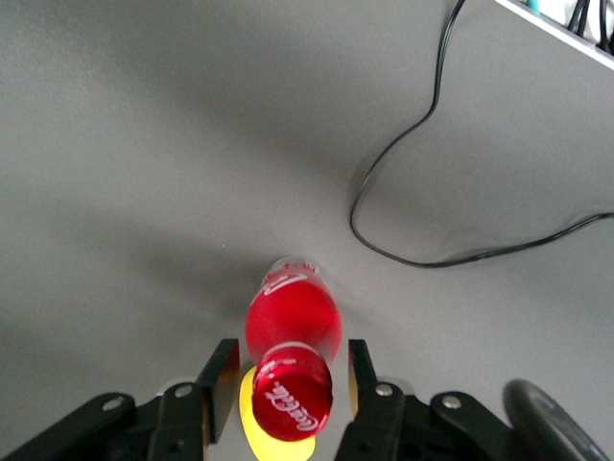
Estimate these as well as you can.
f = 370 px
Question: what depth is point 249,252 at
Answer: 29.5 cm.

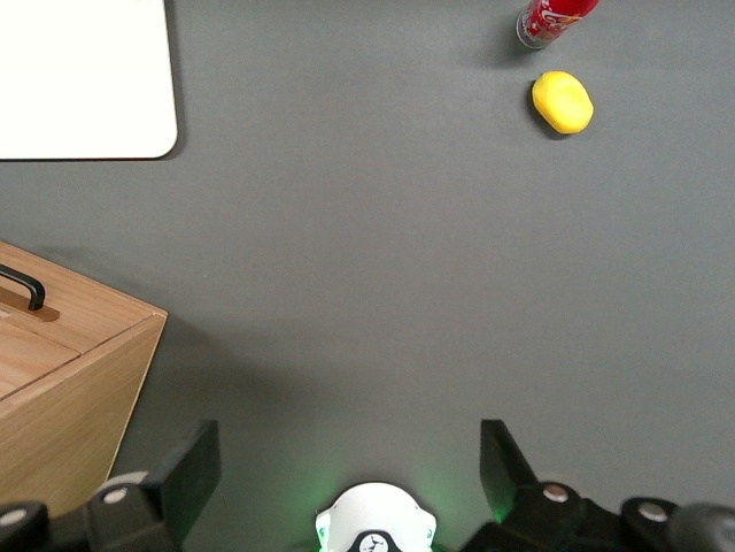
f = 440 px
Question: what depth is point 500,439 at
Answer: 12.0 cm.

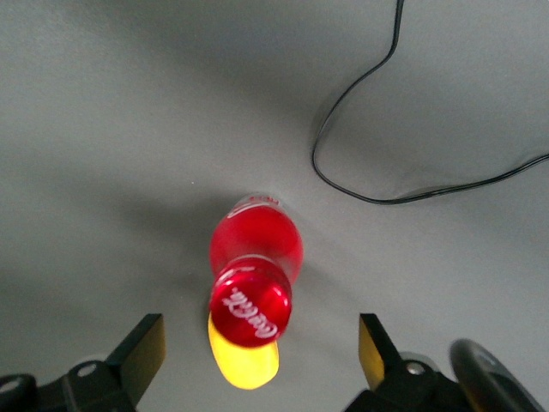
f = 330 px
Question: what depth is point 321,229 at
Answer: 28.6 cm.

